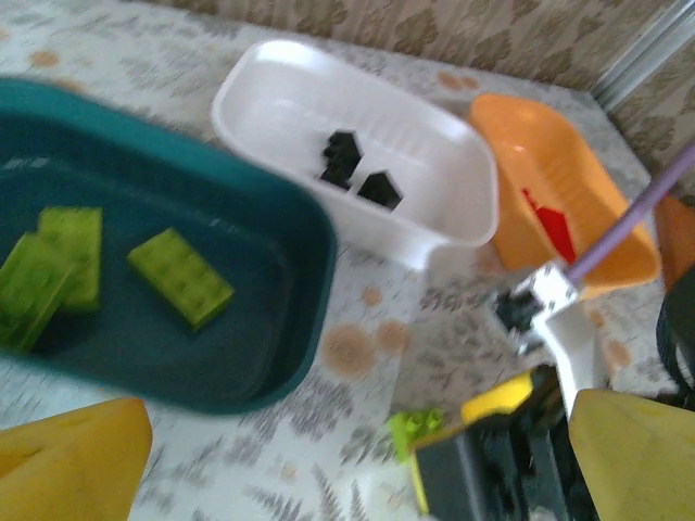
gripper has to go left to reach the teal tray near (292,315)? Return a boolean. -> true
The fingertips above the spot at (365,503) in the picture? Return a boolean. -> True.
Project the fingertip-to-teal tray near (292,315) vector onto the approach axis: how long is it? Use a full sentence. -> In the gripper's forward direction, the gap from the tips to the teal tray near (292,315) measures 18.3 centimeters.
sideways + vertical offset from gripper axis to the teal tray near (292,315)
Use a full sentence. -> Aligning the claw with the teal tray near (292,315) in the gripper frame takes 4.4 centimeters to the left and 9.3 centimeters down.
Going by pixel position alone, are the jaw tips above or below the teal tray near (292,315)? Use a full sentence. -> In the image, the jaw tips are below the teal tray near (292,315).
